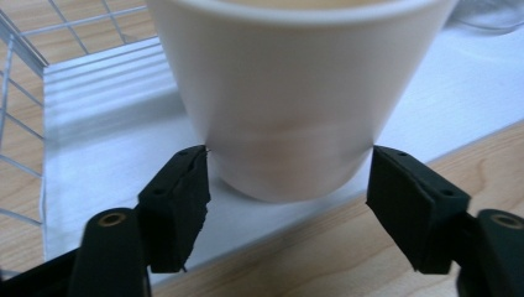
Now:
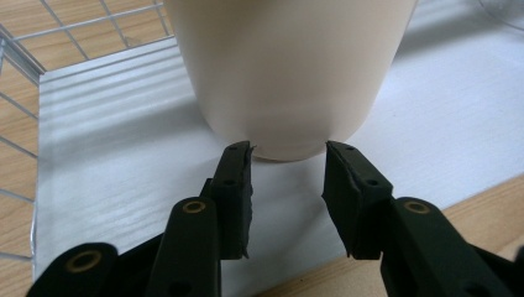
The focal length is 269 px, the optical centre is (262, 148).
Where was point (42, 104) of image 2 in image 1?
[47, 93]
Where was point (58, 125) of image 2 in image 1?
[63, 110]
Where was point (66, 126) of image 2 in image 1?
[70, 111]
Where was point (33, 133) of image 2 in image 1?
[40, 119]
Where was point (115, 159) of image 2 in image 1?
[116, 138]
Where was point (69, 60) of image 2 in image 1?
[70, 55]
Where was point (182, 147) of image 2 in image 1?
[176, 127]
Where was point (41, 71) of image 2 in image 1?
[44, 64]
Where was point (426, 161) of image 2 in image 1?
[391, 134]
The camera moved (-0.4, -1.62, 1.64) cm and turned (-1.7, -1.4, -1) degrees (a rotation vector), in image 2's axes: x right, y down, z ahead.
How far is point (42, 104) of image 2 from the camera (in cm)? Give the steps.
Match in image 1: (47, 93)
Lens distortion: small
Without the rotation = (47, 93) rotated by (1.7, 1.4, 1) degrees = (57, 82)
Parallax in y = 82 - 104 = -22 px
Pixels from centre = 82 - 148 = -66 px
Depth = (focal length * move down - pixels from centre * move ahead) / parallax = (269 * (-1.62) - (-66) * 1.64) / (-22) = (-435.78 - (-108.24)) / (-22) = -327.54 / (-22) = 14.9 cm
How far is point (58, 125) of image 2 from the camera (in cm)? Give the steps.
Match in image 1: (63, 110)
Lens distortion: small
Without the rotation = (63, 110) rotated by (1.7, 1.4, 1) degrees = (73, 99)
Parallax in y = 99 - 125 = -26 px
Pixels from centre = 99 - 148 = -49 px
Depth = (focal length * move down - pixels from centre * move ahead) / parallax = (269 * (-1.62) - (-49) * 1.64) / (-26) = (-435.78 - (-80.36)) / (-26) = -355.42 / (-26) = 13.7 cm
